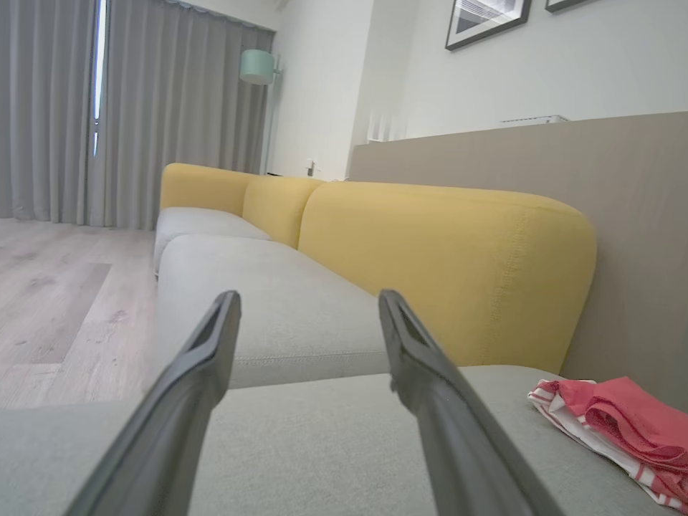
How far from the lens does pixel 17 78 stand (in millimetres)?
2496

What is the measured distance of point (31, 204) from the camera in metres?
2.700

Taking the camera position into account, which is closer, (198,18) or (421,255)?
(421,255)

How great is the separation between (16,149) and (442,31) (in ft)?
10.743

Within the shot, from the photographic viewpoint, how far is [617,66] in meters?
1.100

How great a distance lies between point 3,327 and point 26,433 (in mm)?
1186

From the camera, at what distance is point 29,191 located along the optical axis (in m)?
2.677

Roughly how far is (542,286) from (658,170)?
1.164 feet

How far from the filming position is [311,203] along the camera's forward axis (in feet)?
5.283

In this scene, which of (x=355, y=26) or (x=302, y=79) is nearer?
(x=355, y=26)

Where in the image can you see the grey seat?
(277, 316)

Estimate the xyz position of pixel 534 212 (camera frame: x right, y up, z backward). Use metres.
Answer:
(0.384, 0.092, -0.750)

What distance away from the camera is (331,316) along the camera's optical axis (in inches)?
28.44

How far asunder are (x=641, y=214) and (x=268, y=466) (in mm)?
926

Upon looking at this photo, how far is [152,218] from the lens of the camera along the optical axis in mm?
3182

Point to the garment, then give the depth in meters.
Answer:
(636, 422), 0.366 meters

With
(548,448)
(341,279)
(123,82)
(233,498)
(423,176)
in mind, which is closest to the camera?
(233,498)

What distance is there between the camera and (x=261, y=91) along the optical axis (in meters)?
3.448

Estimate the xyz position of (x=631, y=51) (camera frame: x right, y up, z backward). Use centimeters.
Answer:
(82.4, 59.3, -107.1)

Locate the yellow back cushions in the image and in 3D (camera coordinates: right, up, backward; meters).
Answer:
(443, 274), at (0.232, -0.038, -0.852)
